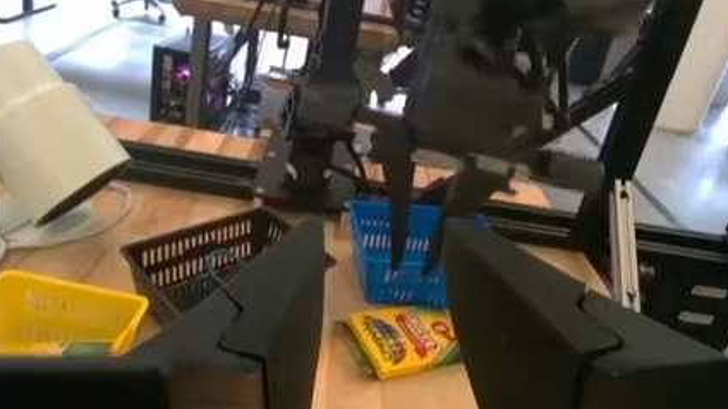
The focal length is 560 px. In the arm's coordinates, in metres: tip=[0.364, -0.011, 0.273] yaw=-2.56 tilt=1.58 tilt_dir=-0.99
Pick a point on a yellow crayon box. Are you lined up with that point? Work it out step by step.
Yellow crayon box: at (402, 337)
Where the gripper would land, going straight down: below the picture
Offset right in the picture: about 0.085 m
Offset up in the picture: about 0.307 m
Picture right, in the arm's axes = (cos(yaw), sin(yaw)) = (cos(-2.56), sin(-2.56)) = (-0.836, -0.549)
Picture up, in the arm's axes = (-sin(yaw), cos(yaw)) = (0.549, -0.836)
Move = offset right * picture right + offset up * picture up = 0.085 * (-0.836, -0.549) + 0.307 * (0.549, -0.836) = (0.097, -0.303) m
New position = tip + move = (0.364, -0.011) + (0.097, -0.303) = (0.461, -0.314) m
Distance to move = sqrt(0.097^2 + (-0.303)^2) = 0.318 m
Lined up (within 0.02 m)? 0.318 >= 0.02, so no
